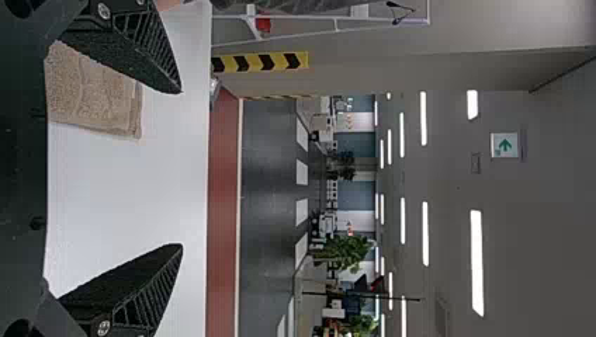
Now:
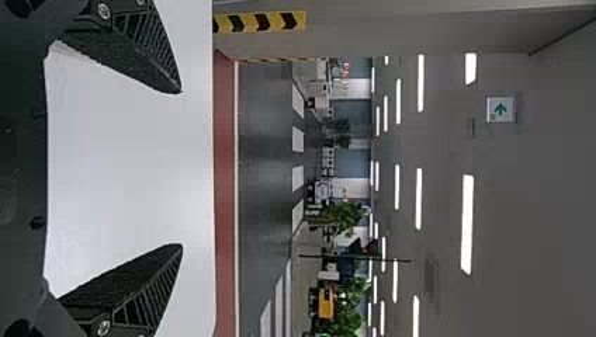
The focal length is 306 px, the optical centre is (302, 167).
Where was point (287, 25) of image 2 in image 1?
[290, 65]
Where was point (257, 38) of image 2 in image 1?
[262, 77]
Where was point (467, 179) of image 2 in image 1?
[474, 215]
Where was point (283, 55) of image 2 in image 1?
[286, 92]
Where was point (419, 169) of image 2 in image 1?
[425, 202]
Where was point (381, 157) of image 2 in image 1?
[386, 190]
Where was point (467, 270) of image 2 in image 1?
[480, 311]
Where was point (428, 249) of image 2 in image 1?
[436, 286]
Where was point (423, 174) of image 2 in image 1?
[429, 208]
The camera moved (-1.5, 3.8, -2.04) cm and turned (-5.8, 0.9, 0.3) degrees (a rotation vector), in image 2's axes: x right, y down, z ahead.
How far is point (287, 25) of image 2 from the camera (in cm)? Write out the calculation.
Same point in image 1: (290, 65)
Lens distortion: small
Corrected for the turn = (290, 65) rotated by (5.8, -0.9, -0.3) degrees = (284, 29)
Parallax in y = 29 − 25 = 4 px, too small to triangulate
Depth by eye ≈ 214.8 cm
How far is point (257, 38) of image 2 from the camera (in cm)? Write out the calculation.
Same point in image 1: (262, 77)
Lens distortion: small
Corrected for the turn = (262, 77) rotated by (5.8, -0.9, -0.3) degrees = (255, 42)
Parallax in y = 42 − 38 = 4 px, too small to triangulate
Depth by eye ≈ 234.1 cm
